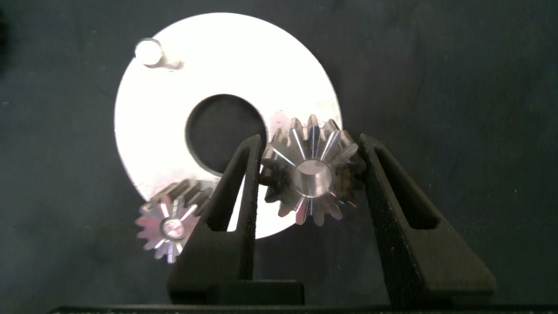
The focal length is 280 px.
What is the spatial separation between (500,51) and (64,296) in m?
0.333

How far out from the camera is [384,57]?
0.518 ft

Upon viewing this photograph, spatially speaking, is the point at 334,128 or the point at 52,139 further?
the point at 52,139

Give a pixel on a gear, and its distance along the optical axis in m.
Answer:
[310, 178], 0.105 m

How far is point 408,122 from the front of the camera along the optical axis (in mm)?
165

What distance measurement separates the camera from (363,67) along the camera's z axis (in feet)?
0.525

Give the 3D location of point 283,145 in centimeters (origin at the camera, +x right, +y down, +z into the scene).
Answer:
(0.0, -0.5, 10.9)

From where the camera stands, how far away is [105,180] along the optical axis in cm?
18.9

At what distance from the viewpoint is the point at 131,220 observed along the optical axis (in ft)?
0.638

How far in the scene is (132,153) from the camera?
0.173 meters

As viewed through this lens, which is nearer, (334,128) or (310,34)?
(334,128)

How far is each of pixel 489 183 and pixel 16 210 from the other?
31.5cm

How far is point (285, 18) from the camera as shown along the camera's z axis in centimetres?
15.7

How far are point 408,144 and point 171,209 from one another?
5.52 inches

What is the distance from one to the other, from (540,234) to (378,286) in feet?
0.344

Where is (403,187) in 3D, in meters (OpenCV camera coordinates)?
(0.039, 0.010, 0.092)

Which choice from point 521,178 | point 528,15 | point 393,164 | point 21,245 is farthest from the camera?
point 21,245

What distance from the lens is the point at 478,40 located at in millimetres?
152
